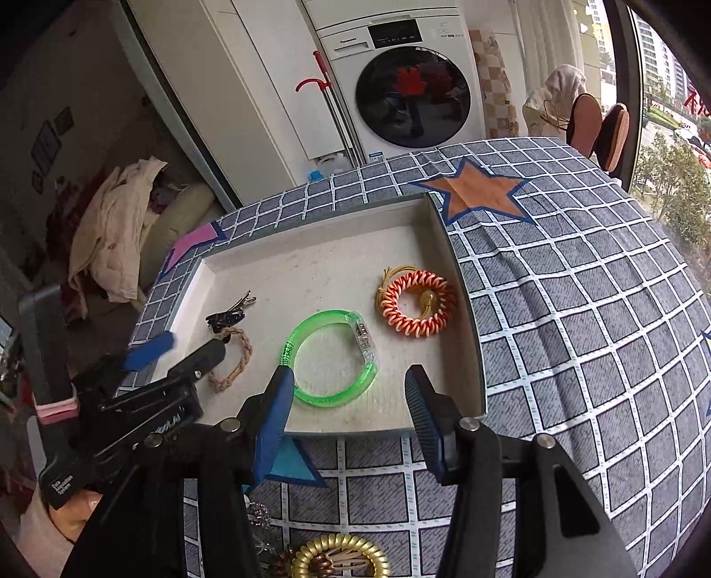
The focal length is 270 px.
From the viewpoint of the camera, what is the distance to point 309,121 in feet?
3.423

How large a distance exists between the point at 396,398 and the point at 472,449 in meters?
0.116

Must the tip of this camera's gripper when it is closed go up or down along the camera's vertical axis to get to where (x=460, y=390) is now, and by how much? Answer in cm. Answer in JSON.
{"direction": "down", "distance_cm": 1.9}

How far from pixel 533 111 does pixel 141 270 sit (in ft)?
5.072

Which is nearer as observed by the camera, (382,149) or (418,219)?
(418,219)

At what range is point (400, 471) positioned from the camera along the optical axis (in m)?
0.144

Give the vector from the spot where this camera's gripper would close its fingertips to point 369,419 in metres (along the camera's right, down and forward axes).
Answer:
(0.013, 0.041, 0.041)

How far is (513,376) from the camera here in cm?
15.5

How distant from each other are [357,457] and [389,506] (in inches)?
1.59

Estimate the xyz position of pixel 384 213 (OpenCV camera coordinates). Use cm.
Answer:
(3.7, -9.2, 26.7)

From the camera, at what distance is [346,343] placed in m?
0.211

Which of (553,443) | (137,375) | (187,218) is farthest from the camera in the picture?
(187,218)

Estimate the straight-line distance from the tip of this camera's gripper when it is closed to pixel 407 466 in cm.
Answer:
7.5

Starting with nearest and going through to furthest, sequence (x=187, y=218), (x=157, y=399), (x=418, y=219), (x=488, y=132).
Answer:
(x=157, y=399), (x=418, y=219), (x=187, y=218), (x=488, y=132)

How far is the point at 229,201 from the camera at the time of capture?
1.058 metres

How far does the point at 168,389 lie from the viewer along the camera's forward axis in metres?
0.136

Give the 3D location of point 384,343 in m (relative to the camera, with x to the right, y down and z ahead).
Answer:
(0.027, 0.030, 0.202)

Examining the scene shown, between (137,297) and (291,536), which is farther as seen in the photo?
(137,297)

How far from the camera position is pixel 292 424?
18.5cm

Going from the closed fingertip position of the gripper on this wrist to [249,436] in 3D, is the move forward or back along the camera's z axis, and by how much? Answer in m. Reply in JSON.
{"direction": "back", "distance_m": 0.062}

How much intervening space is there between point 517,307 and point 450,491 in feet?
0.461

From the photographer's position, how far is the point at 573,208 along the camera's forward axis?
21.4 cm

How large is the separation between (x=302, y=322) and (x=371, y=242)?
107 millimetres

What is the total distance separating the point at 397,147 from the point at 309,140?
1.350ft

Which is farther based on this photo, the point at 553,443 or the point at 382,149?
the point at 382,149

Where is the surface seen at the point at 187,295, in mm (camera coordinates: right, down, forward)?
(-196, -10, 294)

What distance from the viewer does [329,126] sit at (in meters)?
1.065
